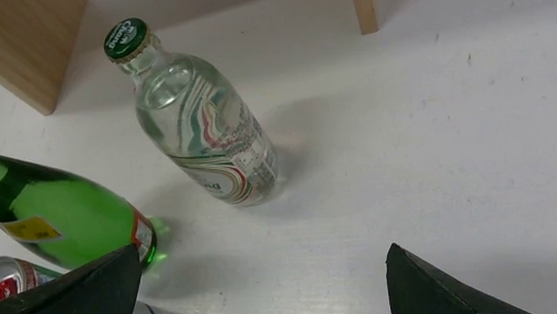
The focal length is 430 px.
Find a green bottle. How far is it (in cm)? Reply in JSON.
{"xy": [64, 217], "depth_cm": 28.7}
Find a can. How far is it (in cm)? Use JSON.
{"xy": [2, 278], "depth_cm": 23.7}
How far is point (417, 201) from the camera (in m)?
0.309
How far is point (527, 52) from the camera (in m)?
0.326
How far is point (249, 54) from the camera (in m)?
0.433
